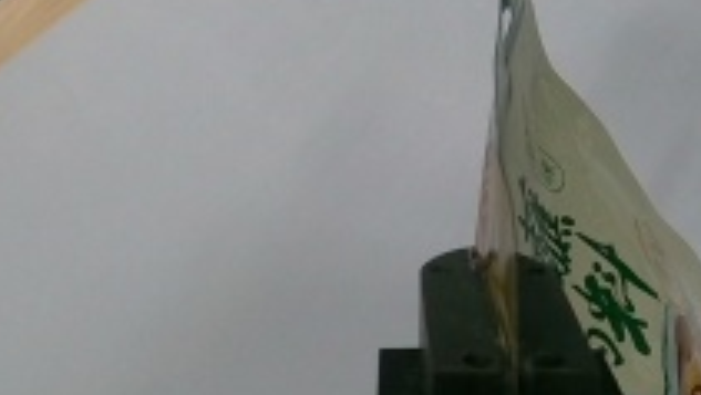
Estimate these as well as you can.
Q: distance between the spot at pixel x=181, y=54 and the spot at pixel x=260, y=154?
[A] 8.8 cm
[B] 19.2 cm
[A]

Q: distance between the spot at pixel x=676, y=111 and the spot at pixel x=390, y=141?
[A] 11.9 cm
[B] 24.2 cm
[A]

Q: distance between the spot at pixel x=84, y=350 and the spot at pixel x=31, y=323?
[A] 2.8 cm
[B] 1.5 cm
[A]

